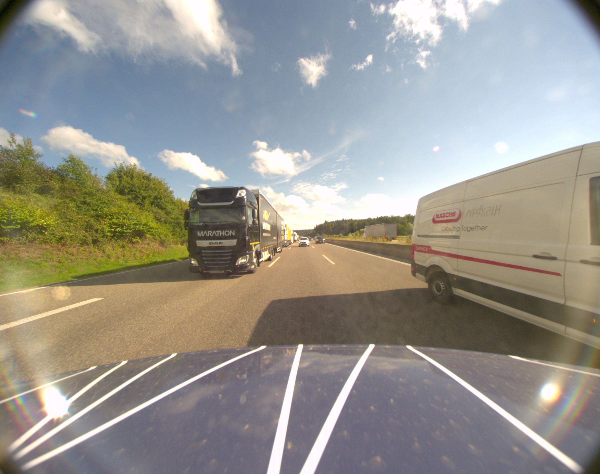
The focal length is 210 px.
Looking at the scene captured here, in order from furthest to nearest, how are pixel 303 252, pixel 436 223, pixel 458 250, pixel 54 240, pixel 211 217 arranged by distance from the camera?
pixel 303 252 > pixel 54 240 > pixel 211 217 > pixel 436 223 > pixel 458 250

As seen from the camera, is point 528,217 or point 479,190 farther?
point 479,190

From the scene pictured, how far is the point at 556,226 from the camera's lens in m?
2.48

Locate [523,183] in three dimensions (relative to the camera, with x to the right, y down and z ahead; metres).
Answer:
(3.38, -0.85, 3.20)

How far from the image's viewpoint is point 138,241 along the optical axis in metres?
20.2

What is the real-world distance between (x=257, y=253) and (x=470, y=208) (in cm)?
795

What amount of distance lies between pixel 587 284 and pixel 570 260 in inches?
11.1

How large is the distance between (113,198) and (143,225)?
14.3ft

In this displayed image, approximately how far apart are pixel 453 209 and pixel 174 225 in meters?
30.5

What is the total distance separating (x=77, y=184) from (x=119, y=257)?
8.99 metres

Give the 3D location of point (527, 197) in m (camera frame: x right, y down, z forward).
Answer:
(3.11, -0.58, 2.89)

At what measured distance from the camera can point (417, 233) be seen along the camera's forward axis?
537 cm

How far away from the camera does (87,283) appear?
348 inches

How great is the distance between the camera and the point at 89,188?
2010 centimetres

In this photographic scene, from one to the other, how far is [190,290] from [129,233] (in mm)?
17076

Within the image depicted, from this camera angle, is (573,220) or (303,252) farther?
(303,252)

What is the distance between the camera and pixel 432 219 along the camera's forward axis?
15.8 feet

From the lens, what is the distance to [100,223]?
1685cm

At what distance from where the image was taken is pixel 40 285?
8.73m

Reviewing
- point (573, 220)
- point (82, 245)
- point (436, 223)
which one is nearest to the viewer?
point (573, 220)

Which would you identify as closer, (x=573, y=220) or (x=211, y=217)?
(x=573, y=220)

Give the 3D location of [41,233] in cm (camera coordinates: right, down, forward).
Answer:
(-1578, -37, 1280)

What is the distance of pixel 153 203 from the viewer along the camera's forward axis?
27.5 meters
